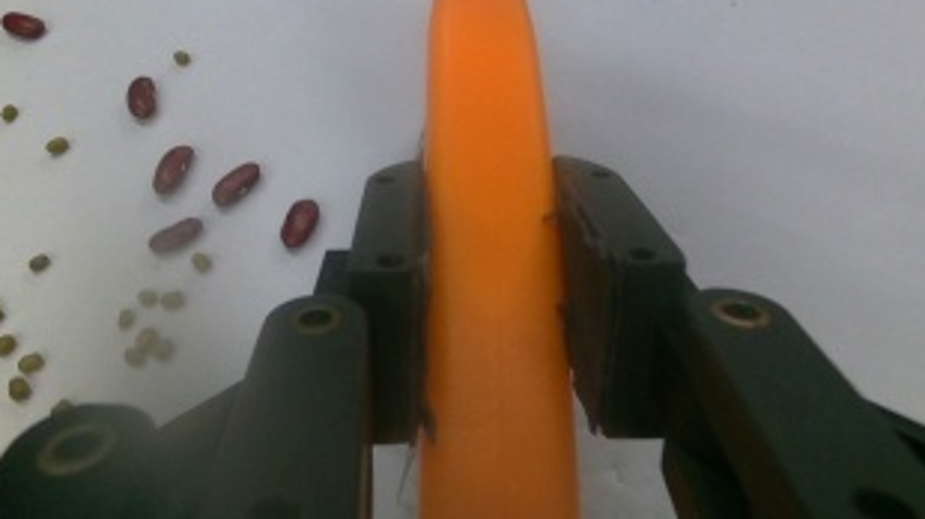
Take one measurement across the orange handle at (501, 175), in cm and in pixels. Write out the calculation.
Physical span ≈ 1.7 cm
Opposite edges: (428, 175), (550, 175)
Apparent span = 550 - 428 = 122 px
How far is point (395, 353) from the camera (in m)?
0.08
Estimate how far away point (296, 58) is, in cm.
21.6
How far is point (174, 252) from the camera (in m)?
0.18
